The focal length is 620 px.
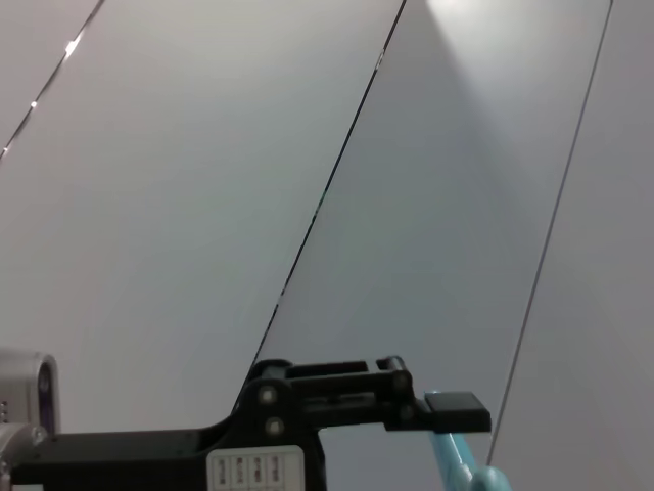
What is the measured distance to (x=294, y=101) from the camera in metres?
0.92

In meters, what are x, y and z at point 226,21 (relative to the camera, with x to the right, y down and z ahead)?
(-0.148, -0.310, 0.858)

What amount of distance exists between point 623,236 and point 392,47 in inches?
20.49

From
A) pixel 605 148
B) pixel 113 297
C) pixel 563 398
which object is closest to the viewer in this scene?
pixel 563 398

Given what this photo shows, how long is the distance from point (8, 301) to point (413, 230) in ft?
1.53

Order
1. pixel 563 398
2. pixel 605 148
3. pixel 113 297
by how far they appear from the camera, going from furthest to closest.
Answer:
pixel 113 297
pixel 605 148
pixel 563 398

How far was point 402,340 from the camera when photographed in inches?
27.68

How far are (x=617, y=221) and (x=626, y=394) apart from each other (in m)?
0.17

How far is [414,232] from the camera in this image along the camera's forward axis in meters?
0.76

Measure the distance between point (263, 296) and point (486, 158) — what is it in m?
0.36

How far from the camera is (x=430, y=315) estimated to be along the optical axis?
68.9cm

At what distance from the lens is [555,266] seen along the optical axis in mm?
619

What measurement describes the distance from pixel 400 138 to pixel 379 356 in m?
0.32

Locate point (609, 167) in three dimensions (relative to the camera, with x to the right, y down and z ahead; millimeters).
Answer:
(277, -80, 629)

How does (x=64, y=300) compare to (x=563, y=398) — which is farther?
(x=64, y=300)

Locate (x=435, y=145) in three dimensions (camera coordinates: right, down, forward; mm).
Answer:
(133, -132, 807)

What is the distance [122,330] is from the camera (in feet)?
2.48

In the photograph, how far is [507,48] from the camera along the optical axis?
0.80 m

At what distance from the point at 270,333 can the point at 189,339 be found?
0.12m

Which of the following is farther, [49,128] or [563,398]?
[49,128]

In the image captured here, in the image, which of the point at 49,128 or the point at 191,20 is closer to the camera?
the point at 49,128

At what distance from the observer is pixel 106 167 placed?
0.75 m

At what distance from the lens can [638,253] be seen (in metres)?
0.57
